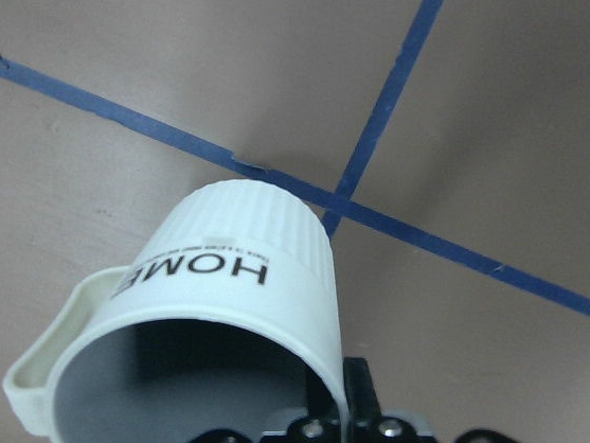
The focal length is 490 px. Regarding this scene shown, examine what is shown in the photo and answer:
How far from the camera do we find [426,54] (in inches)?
9.86

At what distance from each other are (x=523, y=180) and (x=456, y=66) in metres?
0.074

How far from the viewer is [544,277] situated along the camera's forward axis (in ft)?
0.936

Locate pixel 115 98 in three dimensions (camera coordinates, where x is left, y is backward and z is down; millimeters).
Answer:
(94, -259, -65)

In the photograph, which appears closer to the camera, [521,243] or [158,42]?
[158,42]

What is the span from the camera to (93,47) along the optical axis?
0.251 meters

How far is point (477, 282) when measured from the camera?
0.287 m

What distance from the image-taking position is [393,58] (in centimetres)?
25.1

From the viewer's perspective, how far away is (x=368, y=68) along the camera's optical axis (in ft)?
0.829

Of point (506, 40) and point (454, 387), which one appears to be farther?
point (454, 387)

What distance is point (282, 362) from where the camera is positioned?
0.657 ft

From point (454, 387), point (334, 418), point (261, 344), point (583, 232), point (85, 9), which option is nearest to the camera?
point (334, 418)

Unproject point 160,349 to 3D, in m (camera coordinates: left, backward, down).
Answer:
(0.053, -0.196, 0.051)

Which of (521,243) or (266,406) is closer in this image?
(266,406)

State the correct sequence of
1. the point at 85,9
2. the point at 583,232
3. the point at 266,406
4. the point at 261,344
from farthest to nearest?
the point at 583,232
the point at 85,9
the point at 261,344
the point at 266,406

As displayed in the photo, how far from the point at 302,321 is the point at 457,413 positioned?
0.231 metres

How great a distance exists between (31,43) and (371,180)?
191 millimetres

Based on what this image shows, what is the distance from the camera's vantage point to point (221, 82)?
0.256 m

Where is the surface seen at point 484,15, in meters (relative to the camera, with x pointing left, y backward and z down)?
(-0.095, -0.245, -0.104)

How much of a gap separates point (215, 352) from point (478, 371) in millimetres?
177

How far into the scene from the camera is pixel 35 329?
11.78 inches

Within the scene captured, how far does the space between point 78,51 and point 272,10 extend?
4.01 inches

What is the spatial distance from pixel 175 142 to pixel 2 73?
0.312ft
